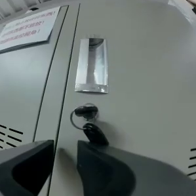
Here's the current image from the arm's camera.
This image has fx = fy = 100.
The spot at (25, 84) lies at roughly 5 inches from the camera.
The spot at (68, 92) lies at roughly 5 inches from the camera.
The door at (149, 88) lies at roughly 5 inches from the camera.
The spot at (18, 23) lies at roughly 7 inches from the camera.
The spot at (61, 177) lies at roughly 4 inches from the camera.
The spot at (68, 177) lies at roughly 4 inches from the camera.
